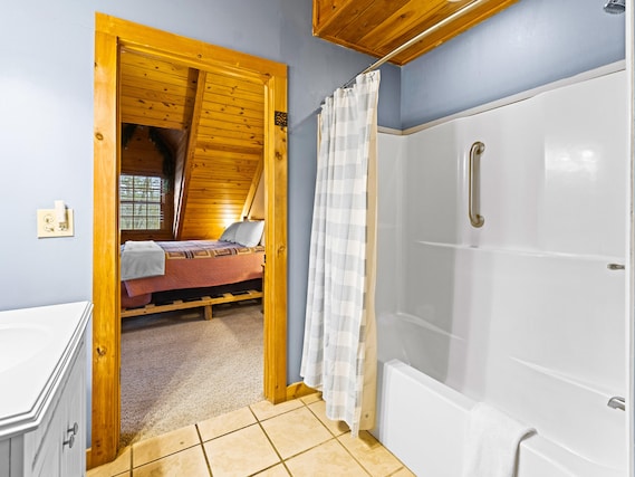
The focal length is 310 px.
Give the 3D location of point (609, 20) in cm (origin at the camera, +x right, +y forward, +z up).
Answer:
(126, 140, 94)

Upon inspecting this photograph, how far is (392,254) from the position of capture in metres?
2.21

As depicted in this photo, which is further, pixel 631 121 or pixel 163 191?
pixel 163 191

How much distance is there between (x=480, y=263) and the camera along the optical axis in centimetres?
179

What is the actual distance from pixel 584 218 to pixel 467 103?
0.95 m

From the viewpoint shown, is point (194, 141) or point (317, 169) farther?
point (194, 141)

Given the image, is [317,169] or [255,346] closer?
[317,169]

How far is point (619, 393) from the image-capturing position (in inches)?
50.0

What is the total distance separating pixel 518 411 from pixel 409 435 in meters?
0.58

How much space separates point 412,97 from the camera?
2.30 metres

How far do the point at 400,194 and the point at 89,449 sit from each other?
2234mm

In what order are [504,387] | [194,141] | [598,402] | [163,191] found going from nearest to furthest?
[598,402] < [504,387] < [194,141] < [163,191]

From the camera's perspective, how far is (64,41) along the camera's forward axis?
4.16 ft

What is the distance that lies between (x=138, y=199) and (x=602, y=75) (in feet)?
21.3

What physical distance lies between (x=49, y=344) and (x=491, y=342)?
1898mm

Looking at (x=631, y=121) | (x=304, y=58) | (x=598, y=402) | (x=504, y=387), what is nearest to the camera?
(x=631, y=121)

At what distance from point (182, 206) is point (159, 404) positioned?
3.76 m

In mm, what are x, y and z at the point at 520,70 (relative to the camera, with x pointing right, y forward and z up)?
(1077, 1697, 891)

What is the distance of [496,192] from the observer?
1755 mm

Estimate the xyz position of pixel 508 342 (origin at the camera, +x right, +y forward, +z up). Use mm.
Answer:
(972, 1626, -531)

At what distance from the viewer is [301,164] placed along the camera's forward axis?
1.90 meters

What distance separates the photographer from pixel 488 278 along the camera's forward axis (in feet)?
5.75

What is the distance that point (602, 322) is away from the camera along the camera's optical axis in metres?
1.34
